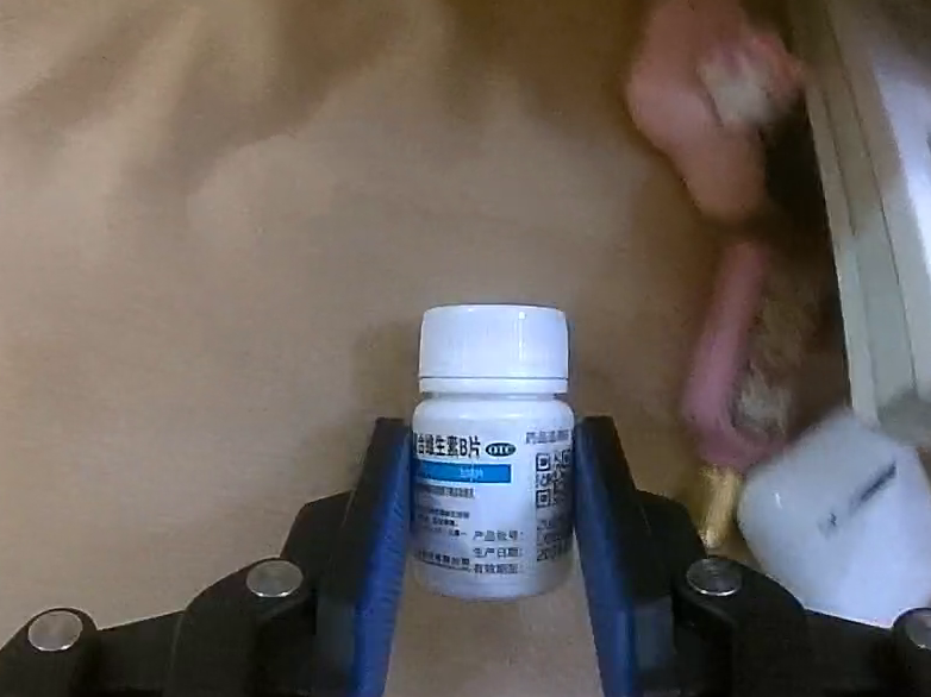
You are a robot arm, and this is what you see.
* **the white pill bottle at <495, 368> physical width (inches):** 1
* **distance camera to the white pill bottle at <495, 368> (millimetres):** 110
